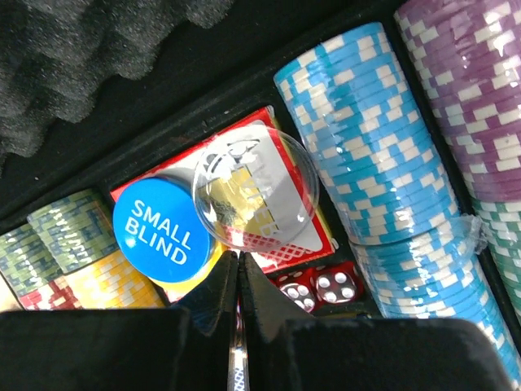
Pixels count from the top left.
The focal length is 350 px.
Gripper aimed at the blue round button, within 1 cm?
no
